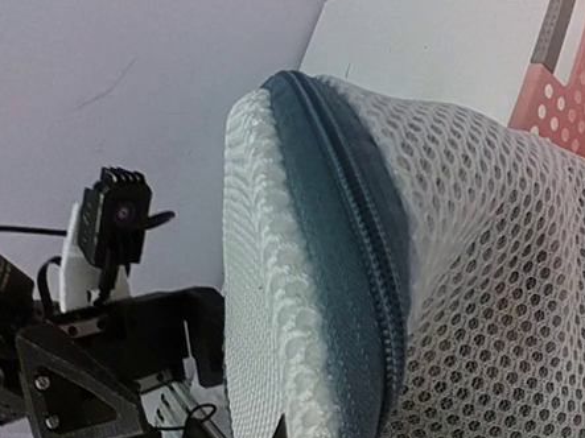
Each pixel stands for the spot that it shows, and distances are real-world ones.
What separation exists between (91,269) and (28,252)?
411mm

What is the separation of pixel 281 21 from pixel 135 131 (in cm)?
31.1

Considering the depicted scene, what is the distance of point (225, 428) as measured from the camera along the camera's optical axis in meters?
0.543

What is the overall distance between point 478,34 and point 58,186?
1.846 feet

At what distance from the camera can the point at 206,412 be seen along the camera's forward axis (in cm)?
58.4

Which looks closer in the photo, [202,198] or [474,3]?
[474,3]

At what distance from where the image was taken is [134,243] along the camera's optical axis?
25.6 centimetres

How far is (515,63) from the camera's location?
13.79 inches

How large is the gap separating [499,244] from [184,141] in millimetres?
598

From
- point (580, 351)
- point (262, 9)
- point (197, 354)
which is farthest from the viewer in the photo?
point (262, 9)

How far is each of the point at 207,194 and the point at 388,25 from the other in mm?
362

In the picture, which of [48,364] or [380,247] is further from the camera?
[48,364]

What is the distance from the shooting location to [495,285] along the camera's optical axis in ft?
0.400

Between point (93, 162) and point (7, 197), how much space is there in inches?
5.32

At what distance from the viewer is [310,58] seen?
0.715 metres

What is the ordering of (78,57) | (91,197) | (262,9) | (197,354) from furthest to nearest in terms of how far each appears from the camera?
1. (262,9)
2. (78,57)
3. (197,354)
4. (91,197)

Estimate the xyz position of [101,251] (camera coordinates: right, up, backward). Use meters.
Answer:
(-0.108, -0.019, -0.240)

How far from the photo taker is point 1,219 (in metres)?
0.546

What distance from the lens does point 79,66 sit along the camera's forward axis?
0.578 meters

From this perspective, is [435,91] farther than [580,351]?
Yes

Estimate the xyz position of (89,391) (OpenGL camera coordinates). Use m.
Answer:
(-0.100, -0.085, -0.197)

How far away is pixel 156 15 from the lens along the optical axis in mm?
624

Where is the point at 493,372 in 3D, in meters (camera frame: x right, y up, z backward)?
(0.059, -0.047, -0.121)
